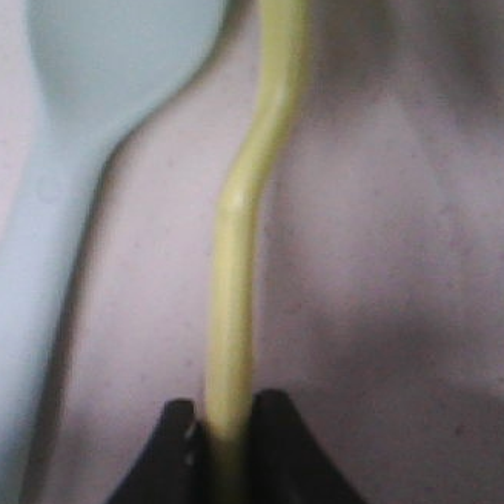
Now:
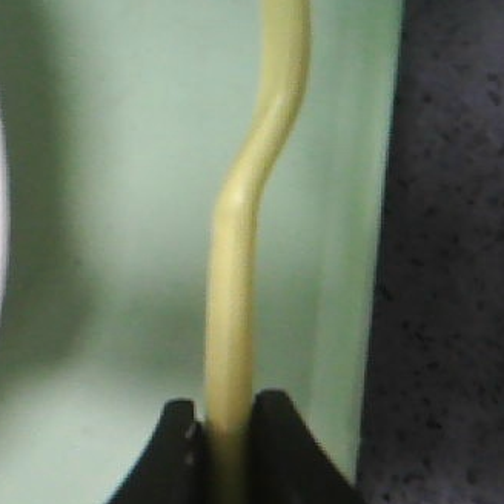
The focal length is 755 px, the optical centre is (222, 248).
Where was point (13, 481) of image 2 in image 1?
out of view
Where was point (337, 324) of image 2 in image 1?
out of view
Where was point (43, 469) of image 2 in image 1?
out of view
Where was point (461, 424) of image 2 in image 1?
out of view
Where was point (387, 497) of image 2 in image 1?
out of view
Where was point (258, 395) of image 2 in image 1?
on the gripper
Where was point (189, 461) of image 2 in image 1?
on the gripper
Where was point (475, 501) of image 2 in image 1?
out of view
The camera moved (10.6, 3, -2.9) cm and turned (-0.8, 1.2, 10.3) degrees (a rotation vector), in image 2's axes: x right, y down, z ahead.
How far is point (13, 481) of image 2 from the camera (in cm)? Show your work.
Match in image 1: out of view, so can't triangulate
Depth ≈ 16.5 cm
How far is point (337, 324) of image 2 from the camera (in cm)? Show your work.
Match in image 1: out of view, so can't triangulate
Depth ≈ 15.6 cm
